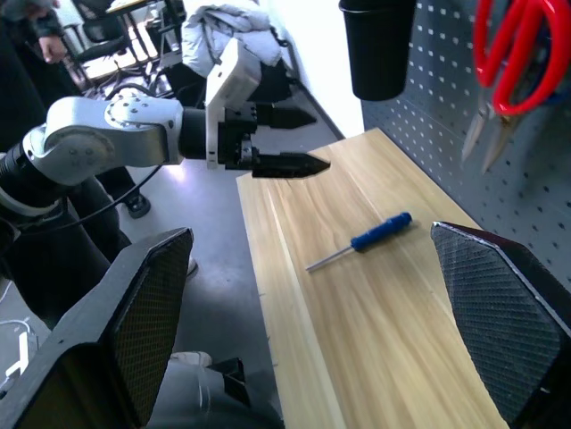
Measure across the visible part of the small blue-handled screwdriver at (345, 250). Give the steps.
Actual size ≈ 15.3 cm
Opposite edges: (308, 270), (410, 216)
Apparent size = sqrt((410 - 308)^2 + (270 - 216)^2) = 115 px
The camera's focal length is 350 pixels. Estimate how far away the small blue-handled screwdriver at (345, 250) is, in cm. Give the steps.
Depth = focal length * actual size / apparent size = 350 * 15.3 / 115 = 46.6 cm
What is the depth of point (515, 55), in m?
0.225
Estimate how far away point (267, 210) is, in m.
0.583
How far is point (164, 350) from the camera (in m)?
0.078
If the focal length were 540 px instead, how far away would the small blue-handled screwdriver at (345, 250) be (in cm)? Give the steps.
Depth = focal length * actual size / apparent size = 540 * 15.3 / 115 = 71.8 cm
